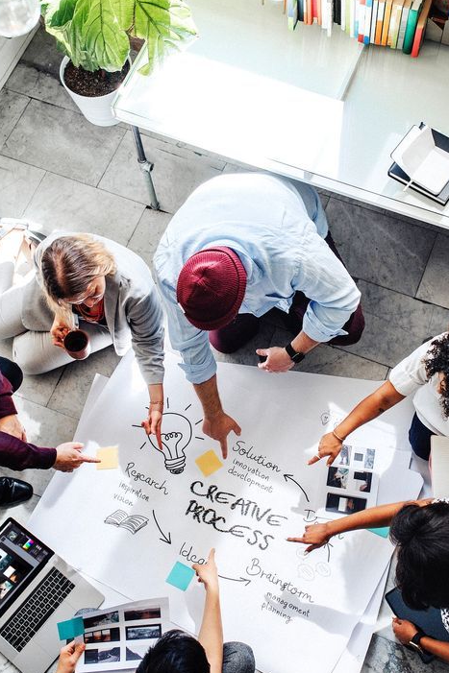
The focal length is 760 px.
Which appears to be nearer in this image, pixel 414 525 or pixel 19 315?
pixel 414 525

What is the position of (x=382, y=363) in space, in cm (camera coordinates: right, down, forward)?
(58, 10, 276)

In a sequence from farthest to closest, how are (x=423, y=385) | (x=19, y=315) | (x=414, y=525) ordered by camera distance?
(x=19, y=315) → (x=423, y=385) → (x=414, y=525)

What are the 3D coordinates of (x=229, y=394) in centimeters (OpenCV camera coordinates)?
(2, 20, 268)

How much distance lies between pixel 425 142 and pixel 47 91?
1.78 m

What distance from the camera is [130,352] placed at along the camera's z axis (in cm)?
277

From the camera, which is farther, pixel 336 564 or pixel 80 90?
pixel 80 90

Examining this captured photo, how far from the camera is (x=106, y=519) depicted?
8.34 feet

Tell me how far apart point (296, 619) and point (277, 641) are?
0.09m

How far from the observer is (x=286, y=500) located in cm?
250

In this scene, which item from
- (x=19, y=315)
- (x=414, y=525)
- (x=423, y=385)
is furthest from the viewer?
(x=19, y=315)

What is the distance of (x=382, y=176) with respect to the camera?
2322 mm

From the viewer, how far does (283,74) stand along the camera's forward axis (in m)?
2.49

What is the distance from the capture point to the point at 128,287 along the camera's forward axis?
232cm

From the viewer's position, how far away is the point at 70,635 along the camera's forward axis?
2343mm

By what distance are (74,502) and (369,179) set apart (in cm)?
144

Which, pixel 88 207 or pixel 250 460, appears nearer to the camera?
pixel 250 460

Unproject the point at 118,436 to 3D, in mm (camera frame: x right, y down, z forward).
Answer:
(-371, 351, 2654)

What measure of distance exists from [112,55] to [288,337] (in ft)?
3.89

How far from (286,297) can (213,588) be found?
91 cm

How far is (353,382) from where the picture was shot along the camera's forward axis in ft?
8.81

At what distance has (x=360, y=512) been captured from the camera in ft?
7.38

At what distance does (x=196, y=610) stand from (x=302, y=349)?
90cm
